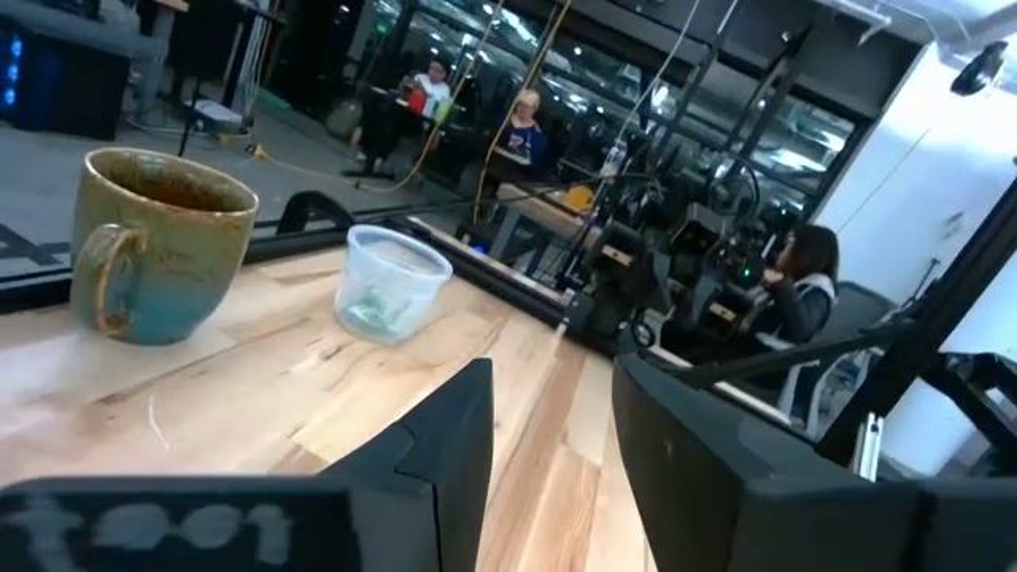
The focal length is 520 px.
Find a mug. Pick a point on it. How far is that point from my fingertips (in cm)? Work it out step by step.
Where the fingertips would meet: pixel (559, 380), depth ≈ 11.0 cm
Mug: pixel (164, 212), depth ≈ 30.1 cm
Ahead = object depth − fingertip depth = 30.1 − 11.0 = 19.1 cm
Right of the fingertips ≈ -21.5 cm
Down from the fingertips ≈ -6.5 cm
Distance = √(ahead² + right² + down²) = √(19.1² + (-21.5)² + (-6.5)²) = 29.5 cm
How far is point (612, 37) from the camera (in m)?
4.258
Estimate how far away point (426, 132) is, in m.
4.388
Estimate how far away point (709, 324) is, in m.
0.575
